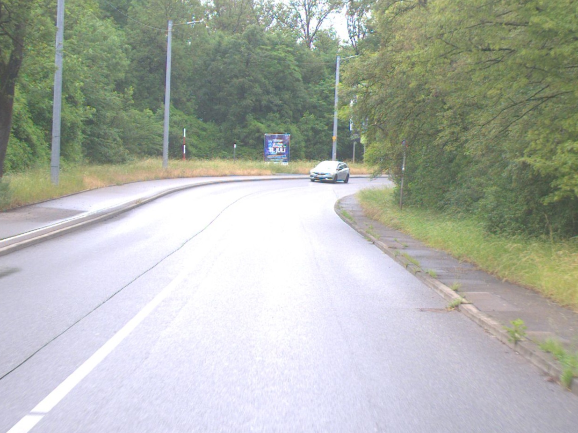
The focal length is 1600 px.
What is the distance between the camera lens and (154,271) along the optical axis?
26.7 m

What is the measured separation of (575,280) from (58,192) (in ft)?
117

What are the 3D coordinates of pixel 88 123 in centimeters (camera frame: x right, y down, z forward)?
(-939, -436, 7516)

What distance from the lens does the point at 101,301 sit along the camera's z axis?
20.3m

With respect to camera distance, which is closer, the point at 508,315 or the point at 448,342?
the point at 448,342

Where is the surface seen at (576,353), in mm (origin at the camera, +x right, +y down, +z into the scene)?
(2529, 1199, 14053)

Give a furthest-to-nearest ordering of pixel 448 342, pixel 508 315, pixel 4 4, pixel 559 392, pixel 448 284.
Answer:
1. pixel 4 4
2. pixel 448 284
3. pixel 508 315
4. pixel 448 342
5. pixel 559 392

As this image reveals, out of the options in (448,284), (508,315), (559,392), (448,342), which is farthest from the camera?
(448,284)

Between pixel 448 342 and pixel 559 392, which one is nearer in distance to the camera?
pixel 559 392

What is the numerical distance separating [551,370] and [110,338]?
4.43m

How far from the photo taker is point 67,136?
60991 mm

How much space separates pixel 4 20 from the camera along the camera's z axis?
148 ft

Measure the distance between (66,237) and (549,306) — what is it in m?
17.5

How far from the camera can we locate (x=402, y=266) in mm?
30357

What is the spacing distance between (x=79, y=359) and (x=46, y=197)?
38.6 meters

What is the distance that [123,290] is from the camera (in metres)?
22.1

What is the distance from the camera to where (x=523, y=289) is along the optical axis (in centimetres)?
2342

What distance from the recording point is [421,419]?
11.0m

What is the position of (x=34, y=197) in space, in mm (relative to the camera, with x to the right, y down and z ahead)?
(-7848, -588, 49516)

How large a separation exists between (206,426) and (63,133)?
6419cm

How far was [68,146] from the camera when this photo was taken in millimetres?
60979

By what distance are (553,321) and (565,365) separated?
4.48 m
